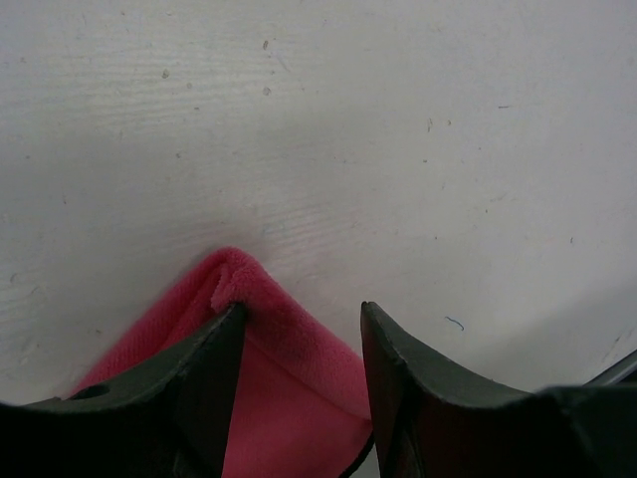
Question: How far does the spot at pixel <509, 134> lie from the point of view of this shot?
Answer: 25.1 centimeters

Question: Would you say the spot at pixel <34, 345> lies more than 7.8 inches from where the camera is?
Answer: no

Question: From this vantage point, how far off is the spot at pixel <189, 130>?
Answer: 15.8 centimeters

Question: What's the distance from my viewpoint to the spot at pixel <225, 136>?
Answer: 16.5 centimeters

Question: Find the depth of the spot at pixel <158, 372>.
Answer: 8.1 centimeters

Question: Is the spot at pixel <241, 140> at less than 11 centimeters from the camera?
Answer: no

